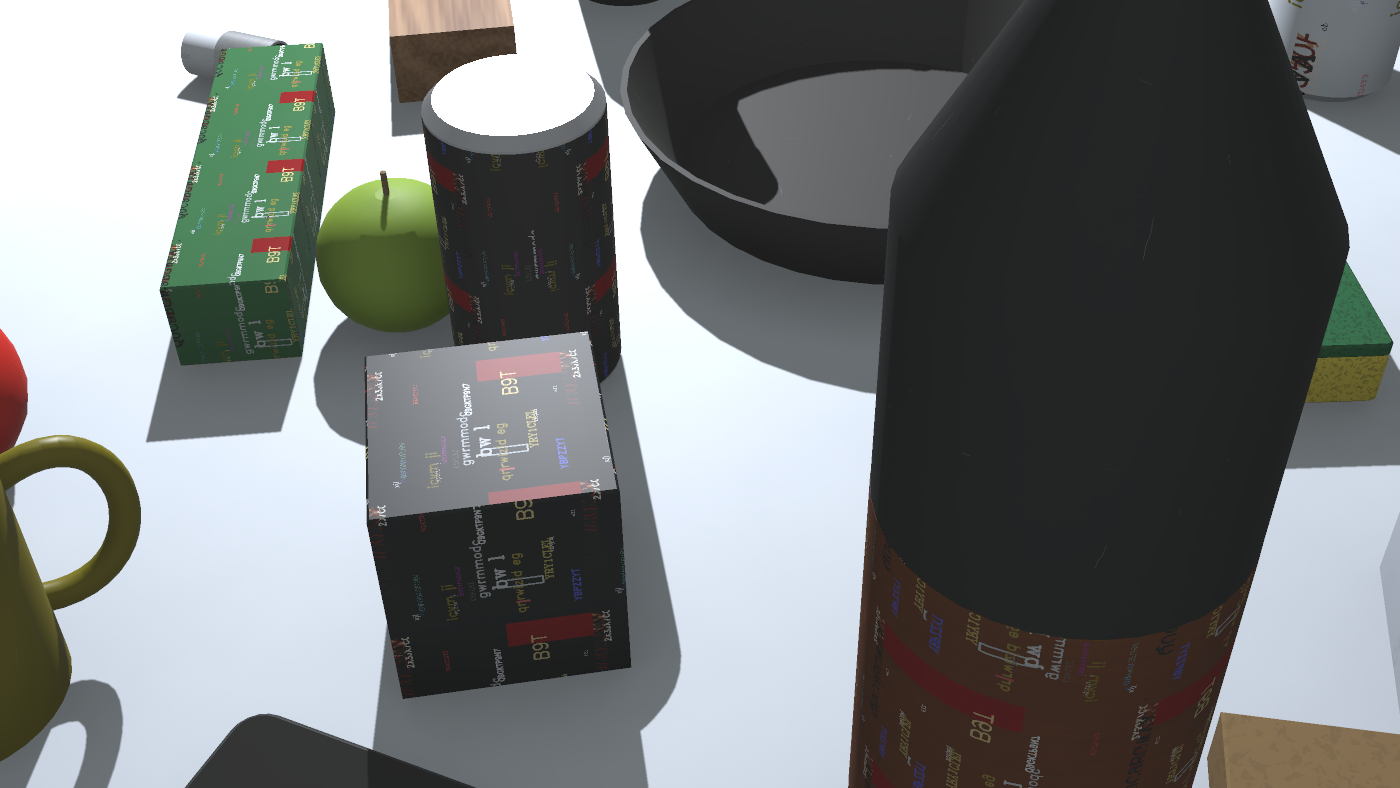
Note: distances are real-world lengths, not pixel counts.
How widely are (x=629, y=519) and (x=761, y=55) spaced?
324 mm

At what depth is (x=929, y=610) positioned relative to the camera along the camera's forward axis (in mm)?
352

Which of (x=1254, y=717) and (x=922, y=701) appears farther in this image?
(x=1254, y=717)

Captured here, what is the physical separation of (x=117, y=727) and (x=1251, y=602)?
0.375 meters

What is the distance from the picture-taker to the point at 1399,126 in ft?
2.573

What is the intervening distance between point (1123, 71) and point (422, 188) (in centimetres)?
41.7

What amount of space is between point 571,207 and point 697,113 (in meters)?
0.230

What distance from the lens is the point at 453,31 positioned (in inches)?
31.32

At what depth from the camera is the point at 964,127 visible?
302 millimetres

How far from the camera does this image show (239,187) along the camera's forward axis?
68.6 cm

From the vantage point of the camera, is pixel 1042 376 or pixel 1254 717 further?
pixel 1254 717

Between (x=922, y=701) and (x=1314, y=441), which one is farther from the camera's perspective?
(x=1314, y=441)

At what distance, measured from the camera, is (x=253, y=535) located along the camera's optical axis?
0.582m

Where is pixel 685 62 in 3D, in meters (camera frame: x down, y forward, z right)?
(-0.161, 0.790, -0.007)

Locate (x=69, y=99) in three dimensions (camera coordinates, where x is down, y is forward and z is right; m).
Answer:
(-0.149, 0.824, -0.320)

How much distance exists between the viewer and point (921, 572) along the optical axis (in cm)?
34.8

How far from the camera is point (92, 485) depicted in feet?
1.981
